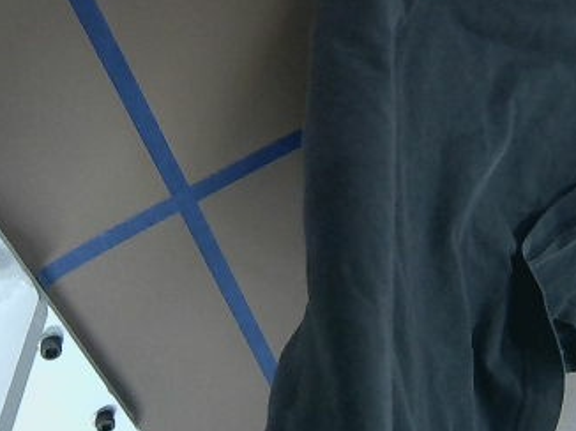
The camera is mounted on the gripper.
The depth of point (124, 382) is 44 centimeters.
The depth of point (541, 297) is 49 centimeters.
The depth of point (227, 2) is 37 centimeters.
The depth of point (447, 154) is 43 centimeters.
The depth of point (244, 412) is 49 centimeters.
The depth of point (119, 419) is 44 centimeters.
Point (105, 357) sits 43 centimeters from the camera.
